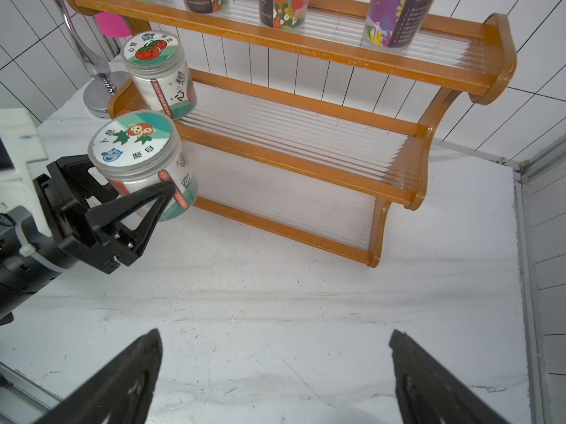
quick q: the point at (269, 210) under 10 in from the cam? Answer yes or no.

no

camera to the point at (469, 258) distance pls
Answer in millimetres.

approx. 460 mm

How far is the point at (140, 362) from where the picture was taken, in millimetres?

approx. 80 mm

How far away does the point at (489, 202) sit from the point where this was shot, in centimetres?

approx. 51.5 cm

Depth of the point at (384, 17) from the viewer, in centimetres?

approx. 23.3 cm

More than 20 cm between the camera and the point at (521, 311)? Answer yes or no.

yes

